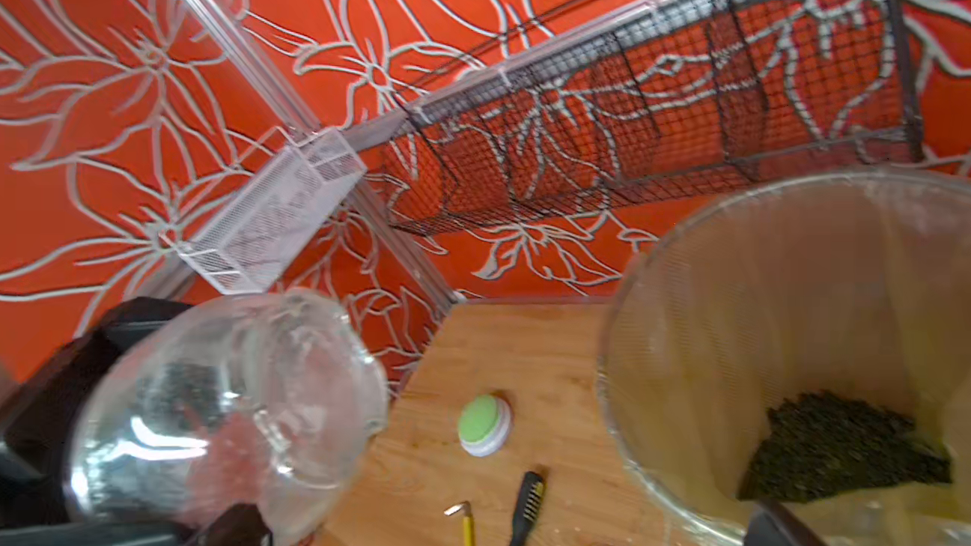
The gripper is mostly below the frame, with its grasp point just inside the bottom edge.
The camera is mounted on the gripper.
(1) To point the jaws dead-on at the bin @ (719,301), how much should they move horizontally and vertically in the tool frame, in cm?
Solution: right 18.4 cm, down 15.2 cm
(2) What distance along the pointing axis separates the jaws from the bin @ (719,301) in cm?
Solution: ~31.1 cm
